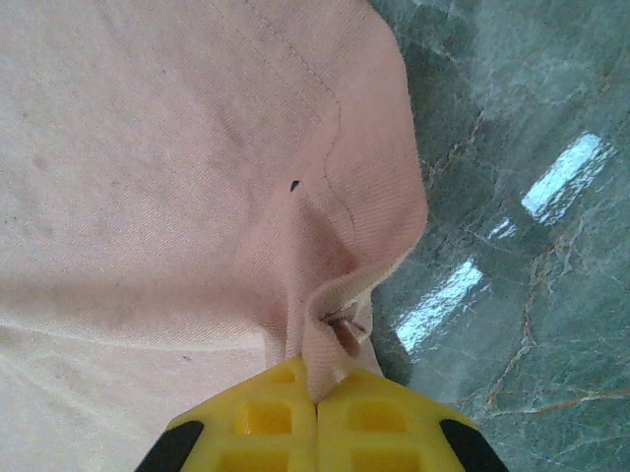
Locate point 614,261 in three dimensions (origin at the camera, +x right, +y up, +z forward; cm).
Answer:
(7.7, -0.7, 10.0)

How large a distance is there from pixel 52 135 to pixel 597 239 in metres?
0.16

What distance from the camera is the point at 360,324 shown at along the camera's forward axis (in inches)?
4.81

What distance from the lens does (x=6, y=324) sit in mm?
148

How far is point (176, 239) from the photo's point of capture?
0.12 m

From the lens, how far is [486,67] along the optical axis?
0.282 feet

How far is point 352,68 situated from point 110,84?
6.8 centimetres

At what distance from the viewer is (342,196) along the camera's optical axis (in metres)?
0.10

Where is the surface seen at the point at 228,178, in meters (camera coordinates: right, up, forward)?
(-0.025, 0.015, 0.108)

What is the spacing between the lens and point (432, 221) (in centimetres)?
10.5

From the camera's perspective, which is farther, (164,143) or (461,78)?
(164,143)

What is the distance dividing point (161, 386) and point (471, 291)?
0.13 m

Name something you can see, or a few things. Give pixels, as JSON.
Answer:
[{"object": "stitched hem", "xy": [335, 324]}]

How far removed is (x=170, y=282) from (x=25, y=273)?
0.06 metres

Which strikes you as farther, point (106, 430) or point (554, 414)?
point (106, 430)

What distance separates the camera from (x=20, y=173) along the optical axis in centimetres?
12.5

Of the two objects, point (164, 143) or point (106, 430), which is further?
point (106, 430)

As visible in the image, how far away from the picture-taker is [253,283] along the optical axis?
0.12 m
